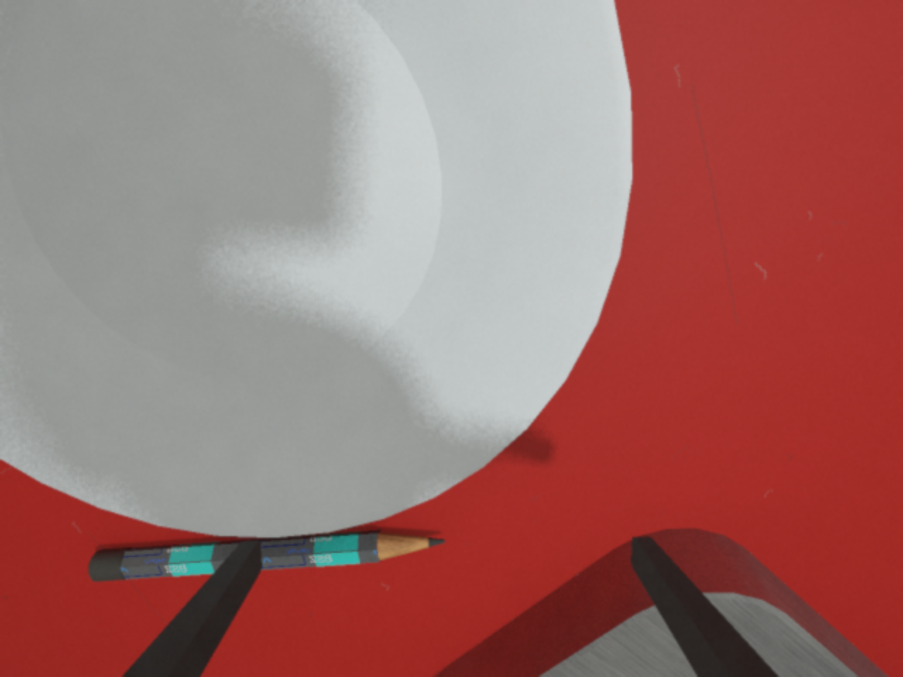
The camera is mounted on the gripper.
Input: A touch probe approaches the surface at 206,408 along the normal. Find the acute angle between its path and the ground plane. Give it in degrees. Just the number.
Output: 68
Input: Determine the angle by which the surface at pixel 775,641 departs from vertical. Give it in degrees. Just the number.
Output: 90
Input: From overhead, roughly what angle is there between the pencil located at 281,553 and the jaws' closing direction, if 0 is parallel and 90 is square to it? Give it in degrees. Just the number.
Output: 6
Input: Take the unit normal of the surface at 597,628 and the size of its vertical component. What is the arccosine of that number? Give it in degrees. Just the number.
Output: 89
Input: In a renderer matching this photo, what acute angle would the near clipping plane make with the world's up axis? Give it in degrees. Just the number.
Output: 66
